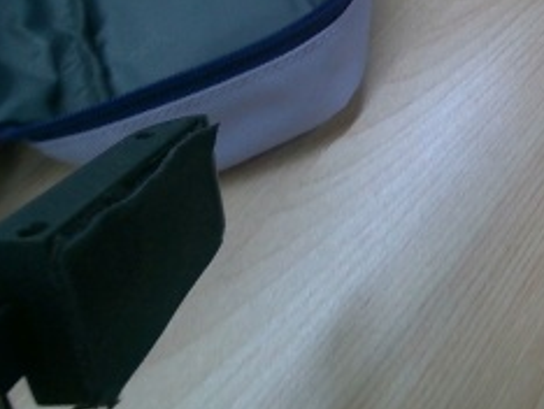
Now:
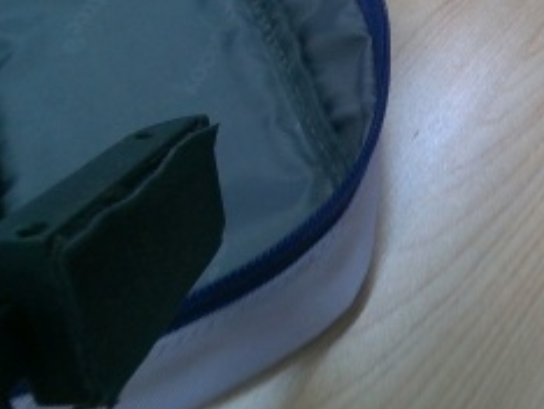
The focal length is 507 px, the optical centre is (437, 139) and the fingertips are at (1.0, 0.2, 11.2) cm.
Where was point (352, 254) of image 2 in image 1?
[347, 63]
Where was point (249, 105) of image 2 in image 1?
out of view
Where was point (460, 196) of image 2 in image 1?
[437, 47]
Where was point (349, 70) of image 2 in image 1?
out of view
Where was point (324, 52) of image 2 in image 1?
out of view
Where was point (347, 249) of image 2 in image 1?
[343, 56]
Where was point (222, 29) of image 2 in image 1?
out of view
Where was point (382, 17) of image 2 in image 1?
out of view
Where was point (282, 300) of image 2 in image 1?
[292, 74]
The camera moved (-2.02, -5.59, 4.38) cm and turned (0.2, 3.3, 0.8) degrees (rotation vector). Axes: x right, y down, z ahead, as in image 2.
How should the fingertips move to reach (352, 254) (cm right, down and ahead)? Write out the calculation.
In image 1: (347, 63)
Lens distortion: small
With the camera's turn undone = (347, 63) rotated by (-0.2, -3.3, -0.8) degrees = (316, 65)
Shift in y = 65 - 254 = -189 px
Pixels from centre = 65 - 139 = -74 px
Depth = (focal length * move down - pixels from centre * move ahead) / shift = (507 * (-5.59) - (-74) * 4.38) / (-189) = (-2834.13 - (-324.12)) / (-189) = -2510.01 / (-189) = 13.3 cm
Right of the camera = (x - centre x) * depth / focal length = (352 - 437) * 13.3 / 507 = -2.2 cm
Down from the camera = (y - centre y) * depth / focal length = (254 - 139) * 13.3 / 507 = 3.0 cm
From the fingertips = (right, down, depth) - fingertips = (-2.2, 3.0, 13.3) - (1.0, 0.2, 11.2) = (-3.2, 2.8, 2.1) cm
Would closing now pinch that exact spot? no
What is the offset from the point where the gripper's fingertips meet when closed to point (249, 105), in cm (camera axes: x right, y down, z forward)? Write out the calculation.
In image 1: out of view, so can't triangulate
Depth: about 15.6 cm
Right of the camera = (x - centre x) * depth / focal length = (249 - 437) * 15.6 / 507 = -5.8 cm
Down from the camera = (y - centre y) * depth / focal length = (105 - 139) * 15.6 / 507 = -1.0 cm
From the fingertips = (right, down, depth) - fingertips = (-5.8, -1.0, 15.6) - (1.0, 0.2, 11.2) = (-6.8, -1.2, 4.4) cm
Would closing now pinch that exact spot? no
